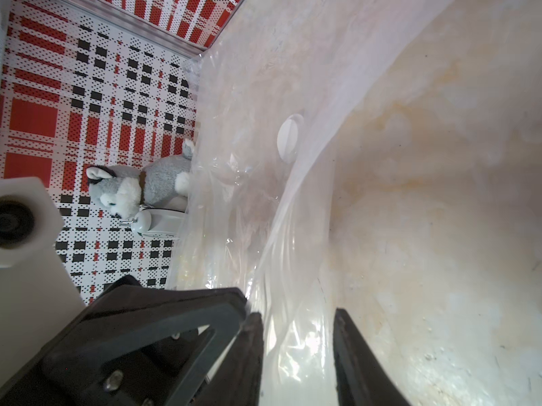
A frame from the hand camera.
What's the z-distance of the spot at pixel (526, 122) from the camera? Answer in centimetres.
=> 11 cm or so.
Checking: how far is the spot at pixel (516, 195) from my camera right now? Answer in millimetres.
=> I'd estimate 110 mm.
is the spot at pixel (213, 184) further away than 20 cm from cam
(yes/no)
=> Yes
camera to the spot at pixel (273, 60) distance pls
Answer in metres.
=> Close to 0.35 m.
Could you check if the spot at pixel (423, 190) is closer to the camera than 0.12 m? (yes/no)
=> No
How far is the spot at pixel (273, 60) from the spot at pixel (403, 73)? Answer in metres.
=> Roughly 0.23 m.
